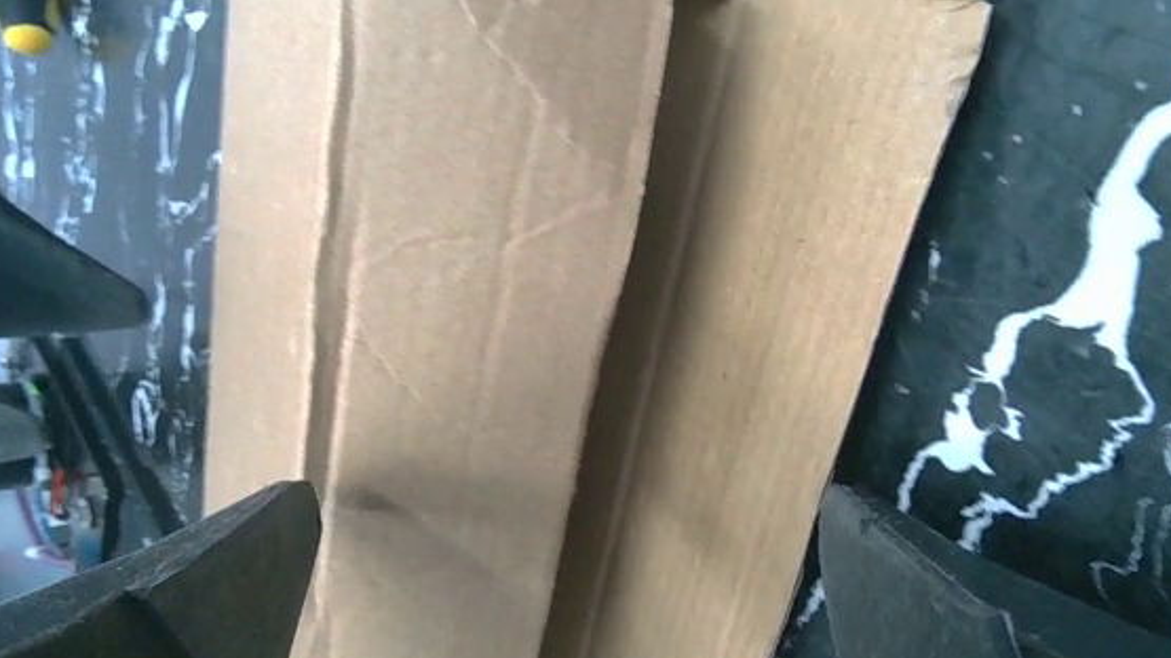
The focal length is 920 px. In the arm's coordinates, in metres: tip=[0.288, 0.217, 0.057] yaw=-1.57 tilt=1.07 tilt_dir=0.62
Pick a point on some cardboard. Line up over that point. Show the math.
Cardboard: pixel (448, 7)
Going straight down, the gripper lands at: (709, 475)
Gap right in the picture ≈ -0.001 m
Gap up in the picture ≈ 0.074 m
Picture right, in the arm's axes = (cos(yaw), sin(yaw)) = (cos(-1.57), sin(-1.57)) = (0.001, -1.000)
Picture up, in the arm's axes = (-sin(yaw), cos(yaw)) = (1.000, 0.001)
Move = gap right × picture right + gap up × picture up = -0.001 × (0.001, -1.000) + 0.074 × (1.000, 0.001) = (0.074, 0.001) m
New position = tip + move = (0.288, 0.217) + (0.074, 0.001) = (0.362, 0.218) m
Length of the move = √(0.074² + 0.001²) = 0.074 m
Already lined up (within 0.02 m)? 0.074 ≥ 0.02, so no
